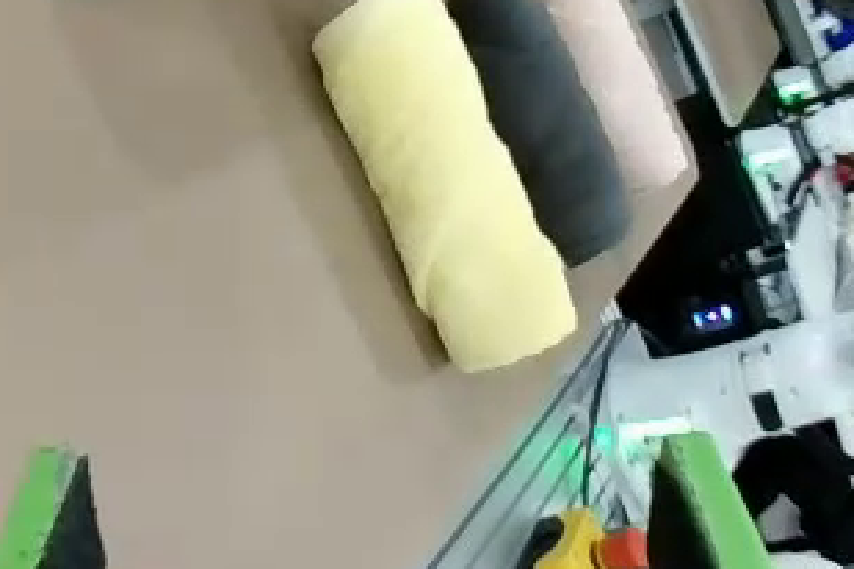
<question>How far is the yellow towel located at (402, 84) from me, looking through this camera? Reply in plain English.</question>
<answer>The yellow towel located at (402, 84) lies at roughly 52.9 cm from the camera.</answer>
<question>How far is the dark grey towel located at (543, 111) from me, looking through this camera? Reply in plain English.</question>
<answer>The dark grey towel located at (543, 111) lies at roughly 66.2 cm from the camera.</answer>
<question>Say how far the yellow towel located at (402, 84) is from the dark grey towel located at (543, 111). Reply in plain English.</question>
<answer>The distance from the yellow towel located at (402, 84) to the dark grey towel located at (543, 111) is 16.7 cm.</answer>
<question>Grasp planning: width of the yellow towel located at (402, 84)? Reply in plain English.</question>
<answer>The yellow towel located at (402, 84) is roughly 7.4 cm across.</answer>
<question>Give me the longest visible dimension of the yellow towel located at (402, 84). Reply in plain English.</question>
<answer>The span of the yellow towel located at (402, 84) along its longest direction is 20.8 cm.</answer>
